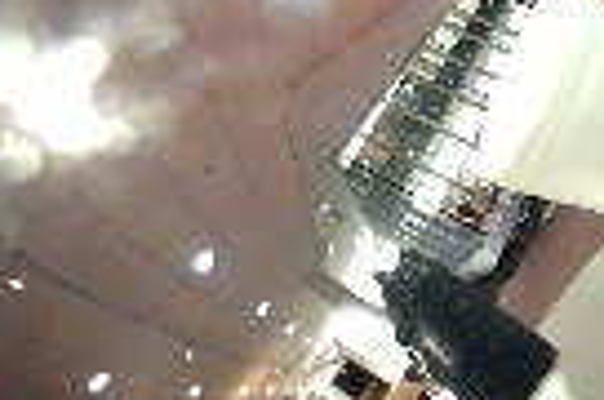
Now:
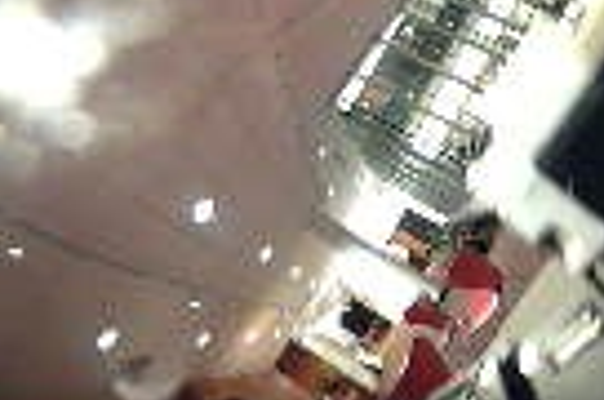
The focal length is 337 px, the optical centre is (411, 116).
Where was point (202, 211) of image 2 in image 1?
[201, 260]
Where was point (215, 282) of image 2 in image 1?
[209, 334]
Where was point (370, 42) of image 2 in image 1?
[372, 100]
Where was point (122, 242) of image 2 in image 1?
[119, 286]
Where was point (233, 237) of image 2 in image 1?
[230, 290]
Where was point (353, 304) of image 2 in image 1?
[348, 366]
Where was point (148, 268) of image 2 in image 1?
[144, 315]
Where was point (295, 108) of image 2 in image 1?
[297, 164]
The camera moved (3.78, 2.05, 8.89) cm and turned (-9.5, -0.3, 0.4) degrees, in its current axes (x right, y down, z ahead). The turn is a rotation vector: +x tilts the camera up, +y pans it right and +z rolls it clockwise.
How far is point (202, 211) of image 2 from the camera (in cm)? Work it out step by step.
Match in image 1: (201, 260)
Lens distortion: too large to triangulate
Depth ≈ 322.5 cm
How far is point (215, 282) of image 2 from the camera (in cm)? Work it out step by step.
Match in image 1: (209, 334)
Lens distortion: too large to triangulate
Depth ≈ 393.8 cm
